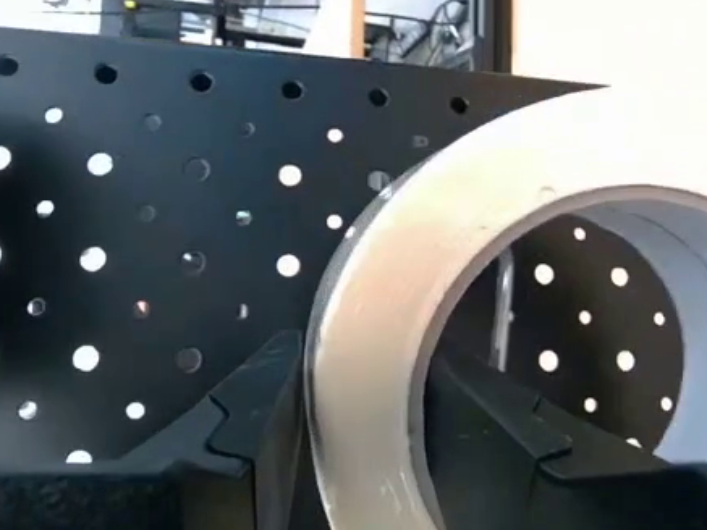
Q: What's the range from the camera to the spot at pixel <363, 425>?
A: 8.7 cm
Q: Which is closer to the camera if you compare the spot at pixel <507, 180> and the white tape roll at <555, 291>?
A: the spot at pixel <507, 180>
Q: From the camera's point of view, which is nearer: the spot at pixel <345, 88> or the spot at pixel <685, 4>?
A: the spot at pixel <345, 88>
